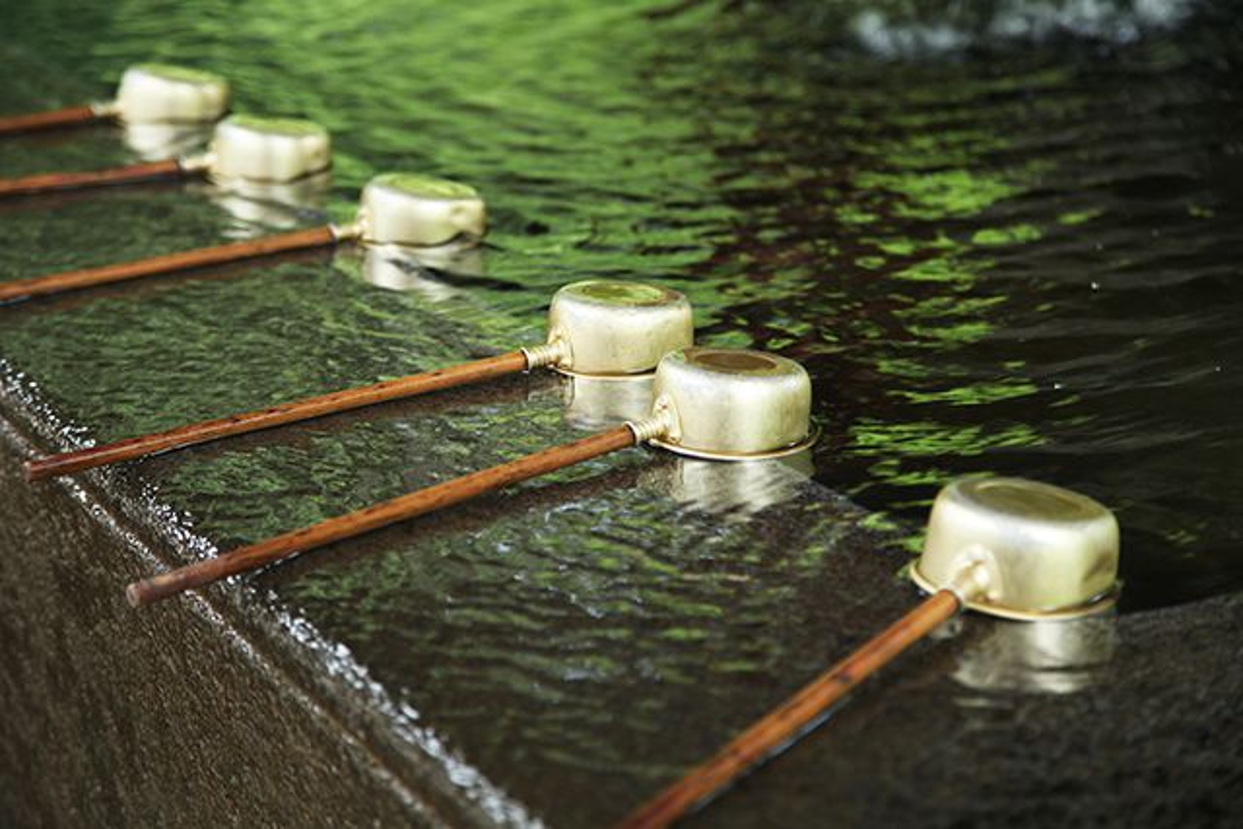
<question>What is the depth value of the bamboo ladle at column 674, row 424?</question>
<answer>Roughly 4.7 feet.</answer>
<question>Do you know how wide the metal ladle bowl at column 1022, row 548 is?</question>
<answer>Roughly 0.3 feet.</answer>
